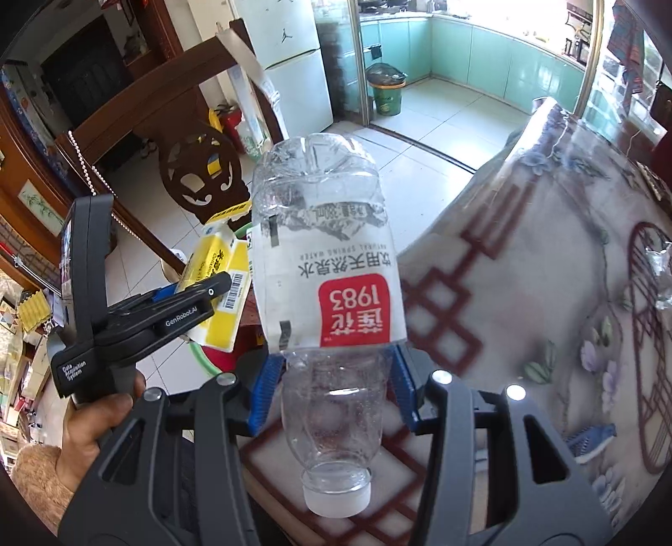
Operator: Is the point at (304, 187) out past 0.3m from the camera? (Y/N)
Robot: N
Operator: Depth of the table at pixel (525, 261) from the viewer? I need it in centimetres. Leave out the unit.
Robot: 20.0
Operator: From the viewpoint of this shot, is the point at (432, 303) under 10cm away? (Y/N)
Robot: N
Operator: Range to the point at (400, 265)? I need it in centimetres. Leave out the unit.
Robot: 22.9
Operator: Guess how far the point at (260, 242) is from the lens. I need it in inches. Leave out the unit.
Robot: 4.0
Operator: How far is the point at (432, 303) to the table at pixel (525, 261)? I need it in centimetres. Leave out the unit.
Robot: 11.1
